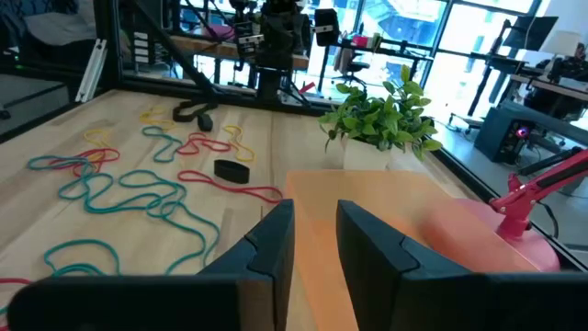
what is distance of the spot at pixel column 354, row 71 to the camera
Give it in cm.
408 centimetres

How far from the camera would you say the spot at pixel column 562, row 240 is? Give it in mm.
2076 millimetres

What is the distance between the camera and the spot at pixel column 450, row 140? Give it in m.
3.49 metres

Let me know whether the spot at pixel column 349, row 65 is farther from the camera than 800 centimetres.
no

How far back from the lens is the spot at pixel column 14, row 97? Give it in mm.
558 millimetres

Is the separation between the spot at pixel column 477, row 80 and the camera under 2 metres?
no

